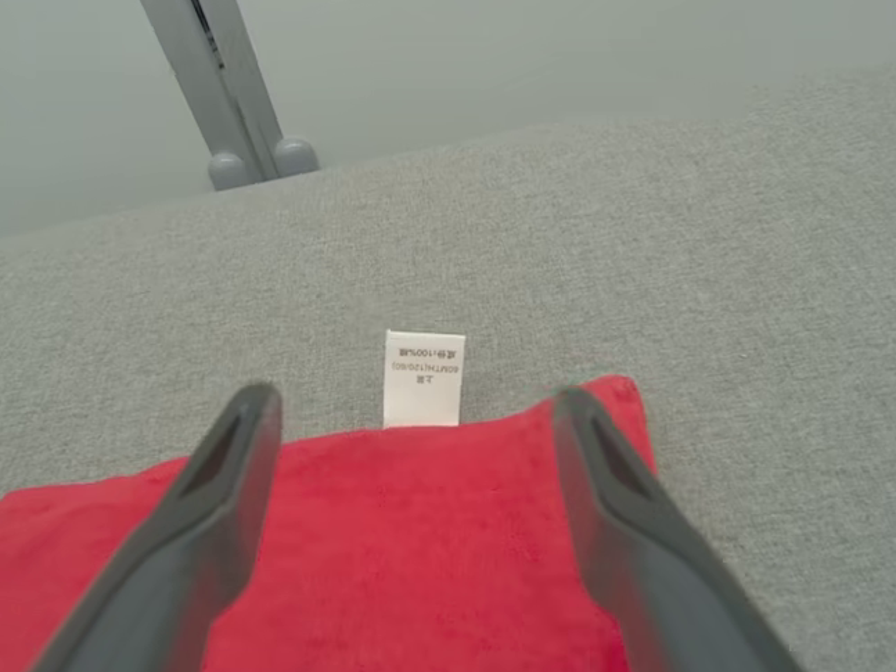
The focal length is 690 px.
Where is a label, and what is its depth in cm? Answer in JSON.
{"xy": [424, 356], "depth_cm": 22.9}
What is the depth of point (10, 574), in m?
0.221
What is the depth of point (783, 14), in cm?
57.7
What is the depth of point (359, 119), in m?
0.647
